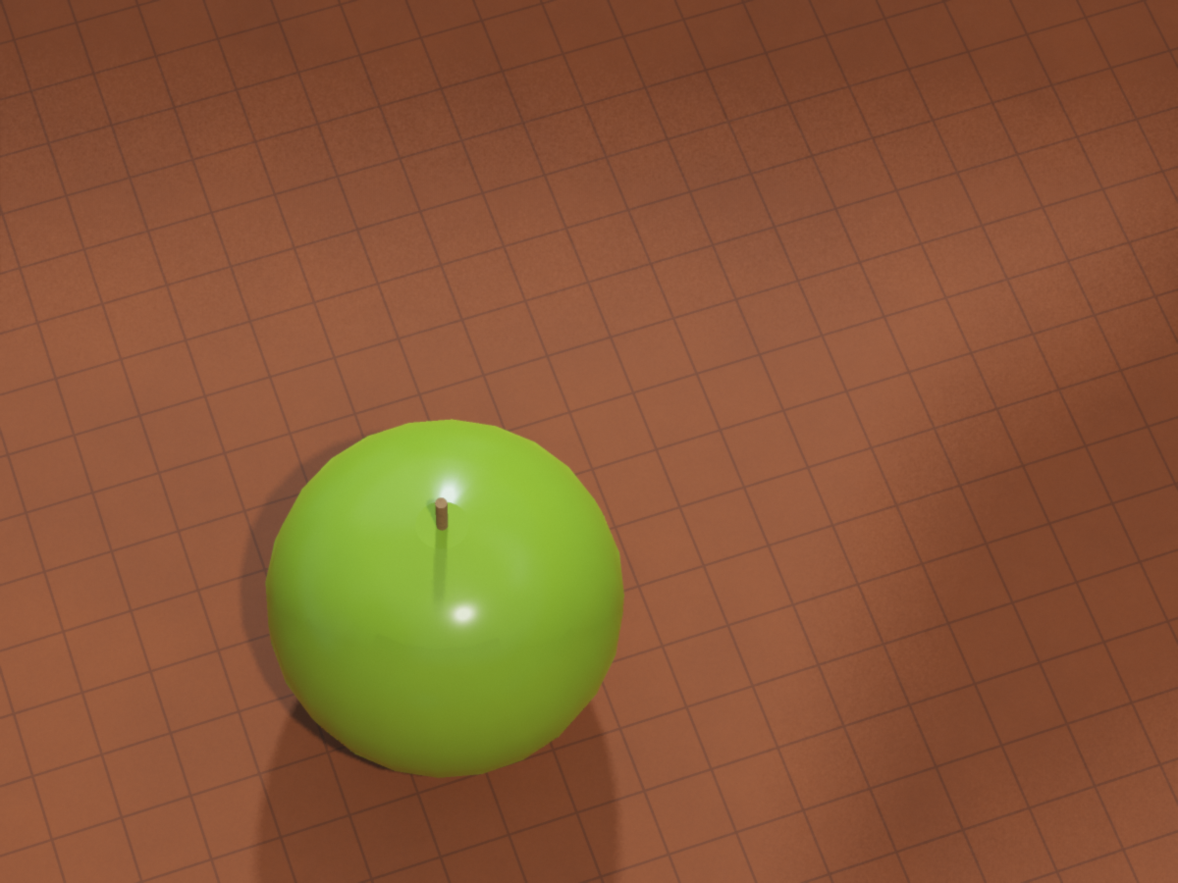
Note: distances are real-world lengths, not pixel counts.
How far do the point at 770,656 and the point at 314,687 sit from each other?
11.1 cm

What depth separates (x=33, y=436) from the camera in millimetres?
815

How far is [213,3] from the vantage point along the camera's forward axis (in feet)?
2.857

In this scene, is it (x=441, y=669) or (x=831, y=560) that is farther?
(x=831, y=560)

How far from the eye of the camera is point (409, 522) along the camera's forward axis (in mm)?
728

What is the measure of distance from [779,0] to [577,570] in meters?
0.200

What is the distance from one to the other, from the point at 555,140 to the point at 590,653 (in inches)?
6.44

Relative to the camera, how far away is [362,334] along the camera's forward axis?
82.9cm

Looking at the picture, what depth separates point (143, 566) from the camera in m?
0.800

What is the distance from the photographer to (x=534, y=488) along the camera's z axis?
738mm

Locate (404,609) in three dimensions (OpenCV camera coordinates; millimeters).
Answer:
(-37, 34, 723)

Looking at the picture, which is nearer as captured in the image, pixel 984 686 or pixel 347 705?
pixel 347 705

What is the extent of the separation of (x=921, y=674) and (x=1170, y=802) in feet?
0.201

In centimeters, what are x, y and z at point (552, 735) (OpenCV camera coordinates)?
(-0.8, 6.2, 74.9)

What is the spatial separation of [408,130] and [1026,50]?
5.98 inches

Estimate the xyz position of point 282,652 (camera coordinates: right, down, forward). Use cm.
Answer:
(-6.4, 4.4, 74.5)

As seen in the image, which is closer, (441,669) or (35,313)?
(441,669)

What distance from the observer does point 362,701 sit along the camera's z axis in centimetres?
73.1

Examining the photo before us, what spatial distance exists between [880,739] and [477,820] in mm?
90

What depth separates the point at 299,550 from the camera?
73.8 centimetres

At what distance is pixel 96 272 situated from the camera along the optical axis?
835mm
